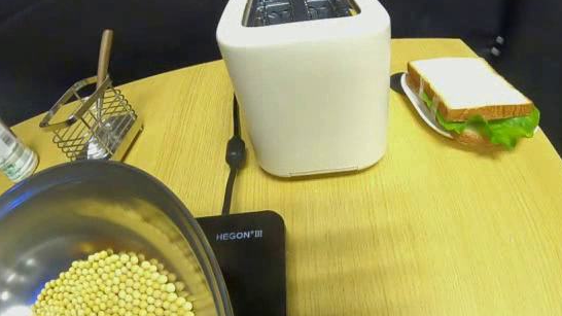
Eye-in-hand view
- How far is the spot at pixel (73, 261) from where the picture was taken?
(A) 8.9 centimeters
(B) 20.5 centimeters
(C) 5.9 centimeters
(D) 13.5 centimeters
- (B)
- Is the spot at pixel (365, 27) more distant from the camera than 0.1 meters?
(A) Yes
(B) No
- (A)
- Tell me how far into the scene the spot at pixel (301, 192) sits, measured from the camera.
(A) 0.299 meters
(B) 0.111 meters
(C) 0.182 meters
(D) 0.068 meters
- (A)
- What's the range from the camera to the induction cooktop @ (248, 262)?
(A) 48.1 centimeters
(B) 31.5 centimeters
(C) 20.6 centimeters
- (C)
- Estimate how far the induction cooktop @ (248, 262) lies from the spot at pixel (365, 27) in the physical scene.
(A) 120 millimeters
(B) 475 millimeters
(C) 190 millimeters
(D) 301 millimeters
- (C)
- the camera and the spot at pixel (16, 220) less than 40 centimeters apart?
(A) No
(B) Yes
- (B)
